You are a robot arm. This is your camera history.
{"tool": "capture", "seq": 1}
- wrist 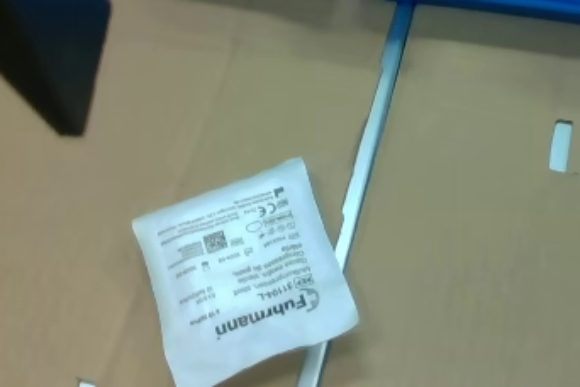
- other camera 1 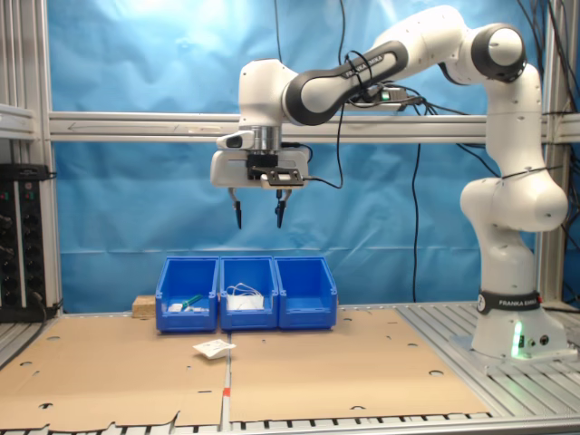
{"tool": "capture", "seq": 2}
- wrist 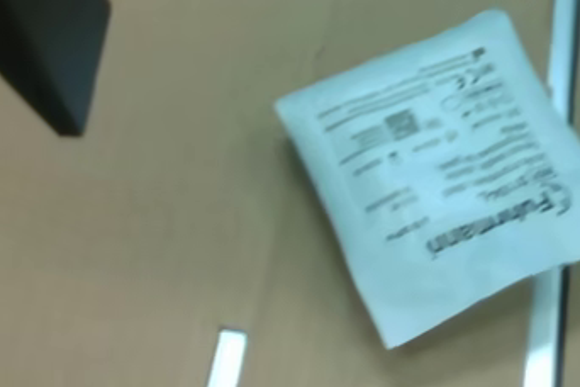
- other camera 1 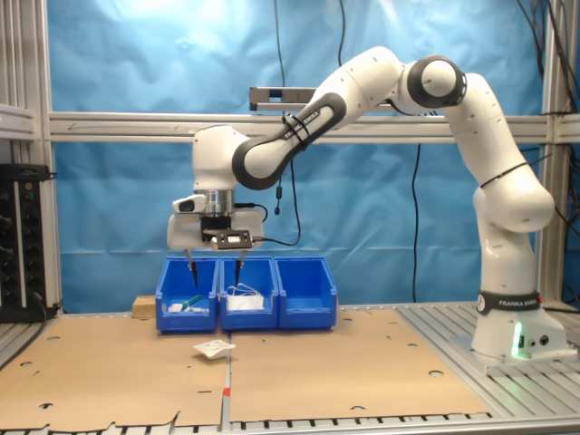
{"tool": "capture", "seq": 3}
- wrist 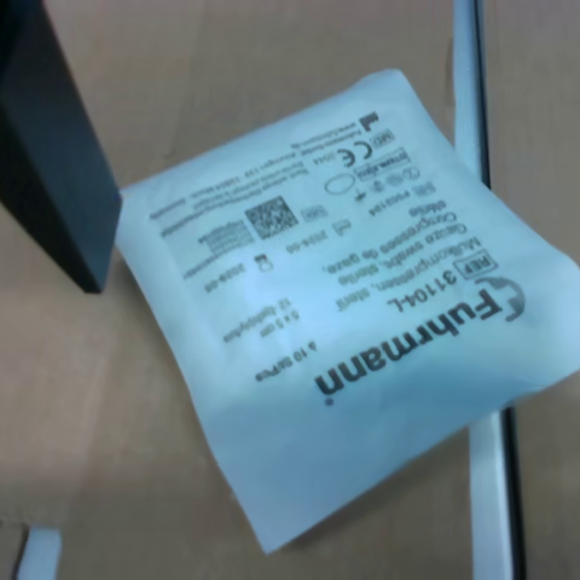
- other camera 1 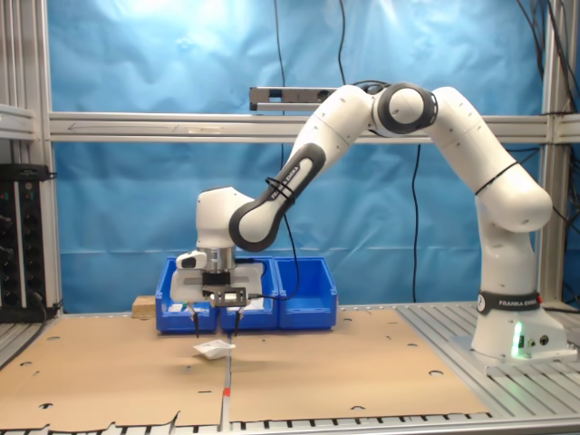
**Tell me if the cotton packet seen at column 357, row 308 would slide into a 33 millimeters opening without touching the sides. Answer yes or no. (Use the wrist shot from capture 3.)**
no

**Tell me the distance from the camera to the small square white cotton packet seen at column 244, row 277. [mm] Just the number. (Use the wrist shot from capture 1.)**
409

